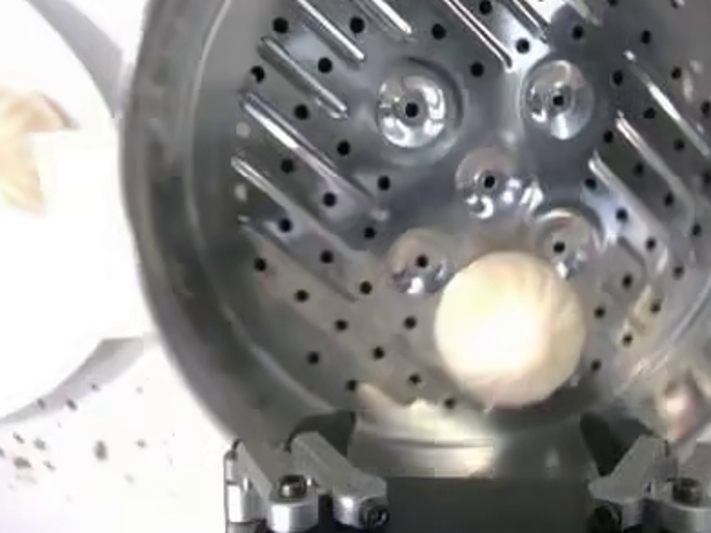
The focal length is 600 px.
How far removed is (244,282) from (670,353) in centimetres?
21.6

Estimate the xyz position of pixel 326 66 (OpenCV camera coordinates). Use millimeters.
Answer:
(-12, -91, 279)

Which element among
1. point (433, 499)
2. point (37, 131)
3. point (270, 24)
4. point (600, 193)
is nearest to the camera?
point (433, 499)

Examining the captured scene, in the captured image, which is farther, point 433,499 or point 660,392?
point 660,392

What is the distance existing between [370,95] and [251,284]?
0.105 metres

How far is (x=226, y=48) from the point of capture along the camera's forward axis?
0.875 ft

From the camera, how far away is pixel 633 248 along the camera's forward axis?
29.6 centimetres

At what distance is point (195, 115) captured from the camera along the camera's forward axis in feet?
0.871

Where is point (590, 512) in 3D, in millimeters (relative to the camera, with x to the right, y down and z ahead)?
(60, 63, 144)

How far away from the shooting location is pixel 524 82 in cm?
28.5

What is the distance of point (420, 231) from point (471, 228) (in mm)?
26

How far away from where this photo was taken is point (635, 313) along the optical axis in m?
0.294

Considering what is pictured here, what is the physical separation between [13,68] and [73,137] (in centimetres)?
4.9

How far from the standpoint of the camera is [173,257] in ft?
0.872

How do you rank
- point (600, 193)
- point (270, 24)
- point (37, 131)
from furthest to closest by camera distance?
point (37, 131) > point (600, 193) > point (270, 24)

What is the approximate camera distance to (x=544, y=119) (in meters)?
0.289

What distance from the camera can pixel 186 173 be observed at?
26.6 cm

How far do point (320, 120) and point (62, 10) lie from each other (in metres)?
0.227

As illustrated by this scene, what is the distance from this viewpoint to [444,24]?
0.278m

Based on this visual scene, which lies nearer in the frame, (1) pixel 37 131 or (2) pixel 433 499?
(2) pixel 433 499

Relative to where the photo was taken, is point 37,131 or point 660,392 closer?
point 660,392

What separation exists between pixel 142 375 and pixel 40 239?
117mm

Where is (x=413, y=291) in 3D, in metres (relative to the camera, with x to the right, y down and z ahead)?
(0.030, 0.013, 0.301)
